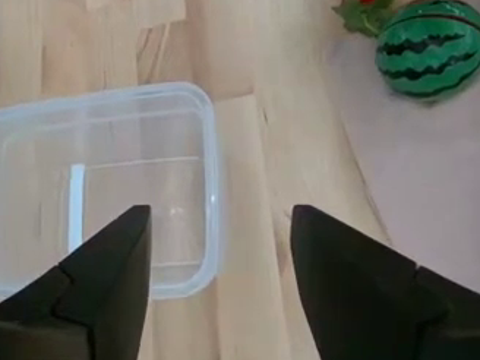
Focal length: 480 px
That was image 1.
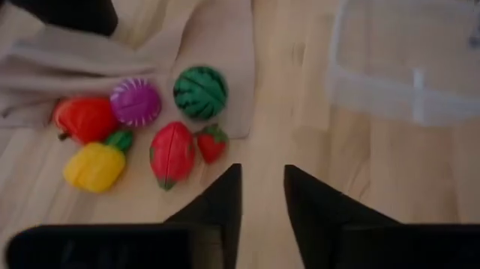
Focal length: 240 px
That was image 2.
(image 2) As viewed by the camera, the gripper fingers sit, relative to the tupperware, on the left.
